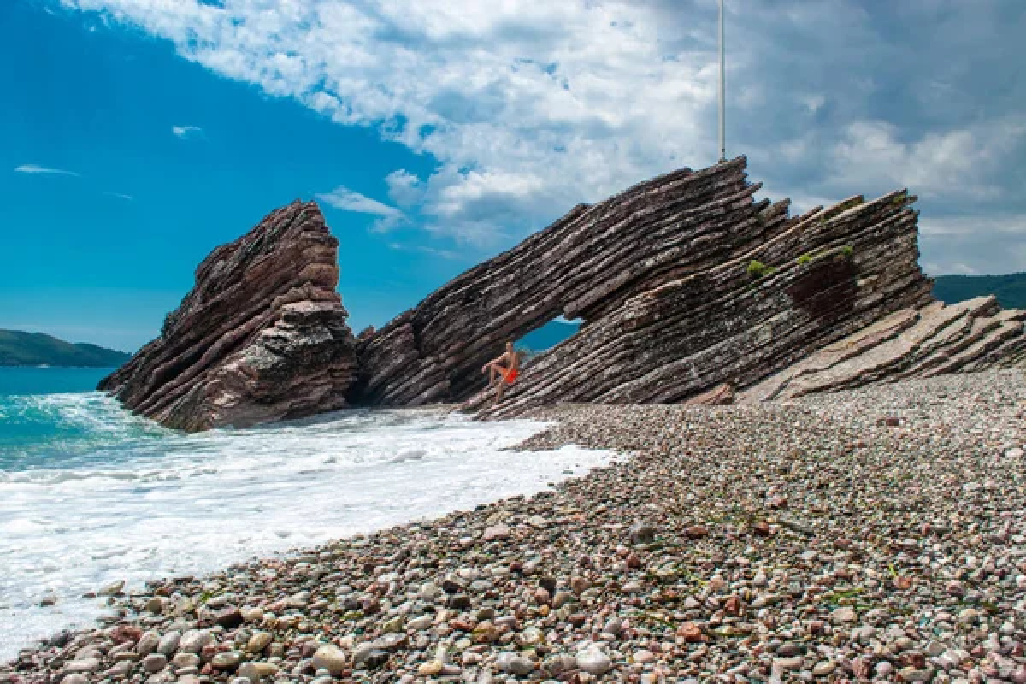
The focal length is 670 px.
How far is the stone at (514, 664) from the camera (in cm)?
525.8
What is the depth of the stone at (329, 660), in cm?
550.4
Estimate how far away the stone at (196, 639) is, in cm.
597.3
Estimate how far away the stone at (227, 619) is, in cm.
639.1
